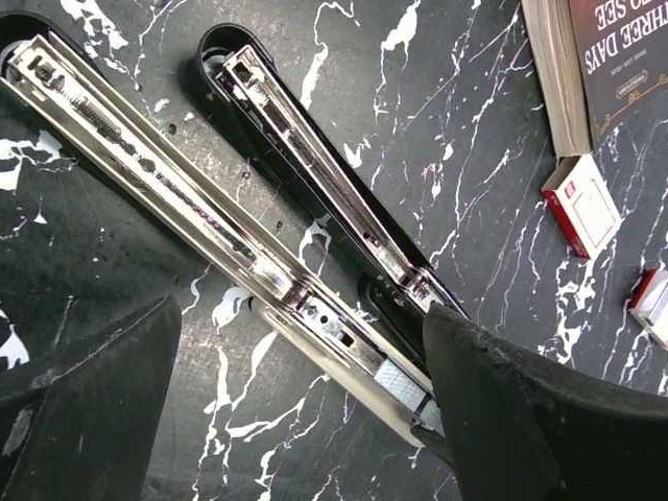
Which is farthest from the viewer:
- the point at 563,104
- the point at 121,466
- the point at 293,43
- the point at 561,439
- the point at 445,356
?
the point at 563,104

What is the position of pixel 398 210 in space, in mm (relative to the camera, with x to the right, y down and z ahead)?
(34, -22, 246)

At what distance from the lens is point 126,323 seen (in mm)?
118

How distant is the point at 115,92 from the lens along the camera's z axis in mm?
155

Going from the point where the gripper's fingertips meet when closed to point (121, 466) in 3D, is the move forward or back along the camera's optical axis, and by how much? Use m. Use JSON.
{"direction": "back", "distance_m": 0.047}

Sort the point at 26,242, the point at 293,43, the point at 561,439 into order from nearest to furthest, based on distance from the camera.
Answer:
the point at 561,439
the point at 26,242
the point at 293,43

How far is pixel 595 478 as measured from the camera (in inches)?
2.49

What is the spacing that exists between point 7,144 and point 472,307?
252mm

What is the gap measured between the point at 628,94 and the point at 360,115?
0.205 m

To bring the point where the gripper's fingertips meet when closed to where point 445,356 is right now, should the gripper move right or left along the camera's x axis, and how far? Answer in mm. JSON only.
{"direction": "right", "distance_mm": 43}

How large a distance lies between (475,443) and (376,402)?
14.7 centimetres

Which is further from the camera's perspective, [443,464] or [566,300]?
[566,300]

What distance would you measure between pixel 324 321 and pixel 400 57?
0.454 feet

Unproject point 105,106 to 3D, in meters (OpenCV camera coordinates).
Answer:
(-0.081, -0.051, 0.156)

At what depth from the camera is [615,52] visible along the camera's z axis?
0.971 ft

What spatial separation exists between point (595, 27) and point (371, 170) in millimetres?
173

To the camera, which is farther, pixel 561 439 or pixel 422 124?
pixel 422 124

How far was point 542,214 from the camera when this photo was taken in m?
0.304

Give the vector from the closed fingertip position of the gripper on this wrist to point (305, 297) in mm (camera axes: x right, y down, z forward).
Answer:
(-1, 2, 48)

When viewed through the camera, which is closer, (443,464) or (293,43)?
(293,43)

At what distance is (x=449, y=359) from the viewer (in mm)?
124

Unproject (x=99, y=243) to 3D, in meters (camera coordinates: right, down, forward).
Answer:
(-0.095, -0.003, 0.176)

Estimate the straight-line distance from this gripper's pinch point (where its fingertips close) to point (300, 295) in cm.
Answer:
4.7

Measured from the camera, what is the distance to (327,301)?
202 millimetres

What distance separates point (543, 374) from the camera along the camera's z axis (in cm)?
8.9

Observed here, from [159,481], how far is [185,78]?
181 mm

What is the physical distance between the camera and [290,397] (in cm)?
23.1
